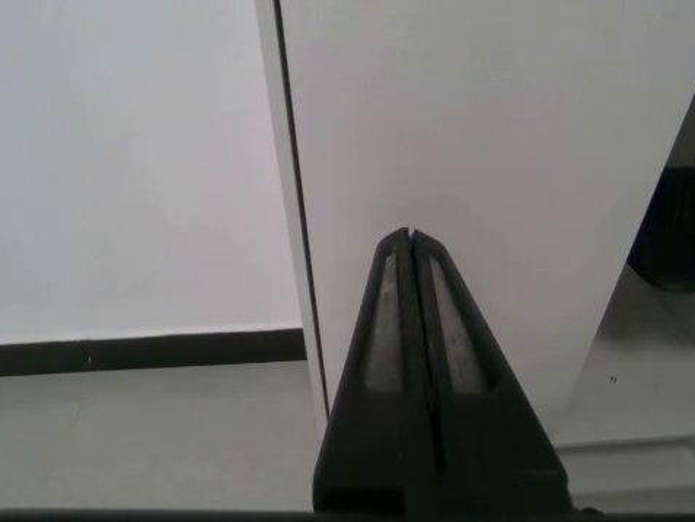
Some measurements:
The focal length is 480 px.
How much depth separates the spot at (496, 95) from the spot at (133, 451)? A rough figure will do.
47 centimeters

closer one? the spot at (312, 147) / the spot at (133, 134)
the spot at (312, 147)

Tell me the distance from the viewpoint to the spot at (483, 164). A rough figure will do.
32 centimeters

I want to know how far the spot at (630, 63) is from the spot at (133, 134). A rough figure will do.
55 centimeters

